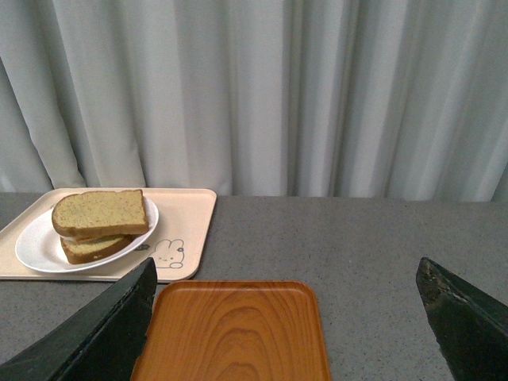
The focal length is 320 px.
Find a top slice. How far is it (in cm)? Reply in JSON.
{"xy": [96, 213], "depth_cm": 49.9}
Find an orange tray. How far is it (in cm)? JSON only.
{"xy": [226, 329], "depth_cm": 40.1}
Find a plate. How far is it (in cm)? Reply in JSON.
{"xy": [40, 252], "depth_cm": 52.9}
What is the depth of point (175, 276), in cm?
48.2
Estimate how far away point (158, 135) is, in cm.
63.0
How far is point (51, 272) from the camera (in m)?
0.46
